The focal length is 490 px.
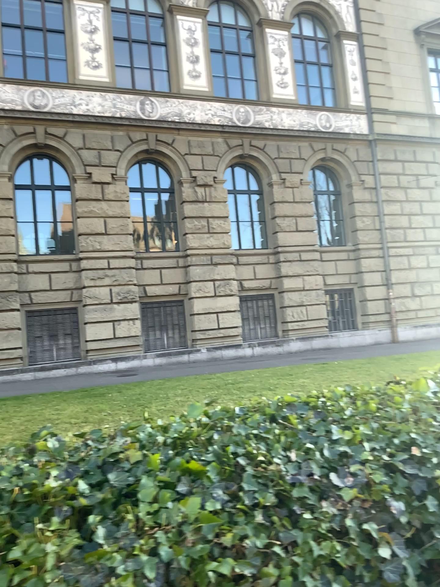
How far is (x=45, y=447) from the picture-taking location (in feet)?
4.94

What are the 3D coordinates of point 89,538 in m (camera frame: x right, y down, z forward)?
(-0.31, 0.60, 1.15)

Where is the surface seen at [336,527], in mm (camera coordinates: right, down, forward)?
(302, 616, 1245)

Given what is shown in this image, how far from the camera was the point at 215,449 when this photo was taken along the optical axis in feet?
4.83

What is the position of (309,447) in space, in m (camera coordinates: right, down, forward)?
(0.28, 0.49, 1.50)

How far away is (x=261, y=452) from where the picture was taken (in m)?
1.46

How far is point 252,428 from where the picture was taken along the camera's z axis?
1.59m

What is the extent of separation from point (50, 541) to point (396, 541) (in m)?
0.86

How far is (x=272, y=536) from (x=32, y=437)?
34.5 inches

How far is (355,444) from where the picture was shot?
59.8 inches

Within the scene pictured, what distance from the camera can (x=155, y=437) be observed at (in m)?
1.60

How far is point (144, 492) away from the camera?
1.28 m

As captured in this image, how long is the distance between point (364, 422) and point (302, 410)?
0.22m

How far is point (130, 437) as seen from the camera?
1.64 meters

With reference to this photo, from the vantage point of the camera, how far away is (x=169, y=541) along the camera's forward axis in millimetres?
1144
